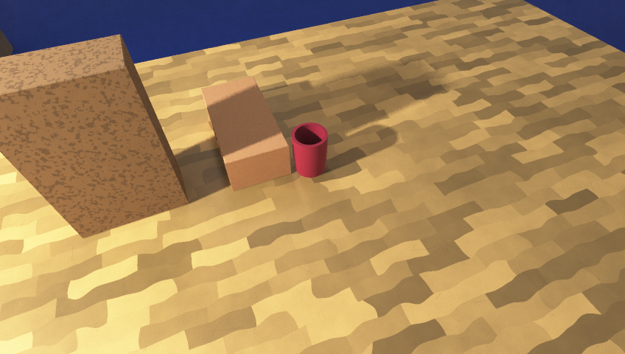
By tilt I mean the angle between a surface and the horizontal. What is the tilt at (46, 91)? Approximately 90 degrees
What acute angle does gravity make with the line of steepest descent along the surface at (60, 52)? Approximately 90 degrees
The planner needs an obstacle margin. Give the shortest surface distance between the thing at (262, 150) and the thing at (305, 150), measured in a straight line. Approximately 5 millimetres
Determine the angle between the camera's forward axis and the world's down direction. Approximately 41 degrees
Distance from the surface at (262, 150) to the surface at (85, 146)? Approximately 158 millimetres
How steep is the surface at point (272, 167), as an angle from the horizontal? Approximately 90 degrees
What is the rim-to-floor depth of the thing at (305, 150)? Approximately 47 millimetres
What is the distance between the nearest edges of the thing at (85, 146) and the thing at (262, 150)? Approximately 49 millimetres
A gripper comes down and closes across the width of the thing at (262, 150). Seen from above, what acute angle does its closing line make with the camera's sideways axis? Approximately 21 degrees
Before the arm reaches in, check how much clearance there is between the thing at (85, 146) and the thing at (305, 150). Approximately 123 millimetres
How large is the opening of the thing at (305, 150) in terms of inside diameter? Approximately 33 millimetres
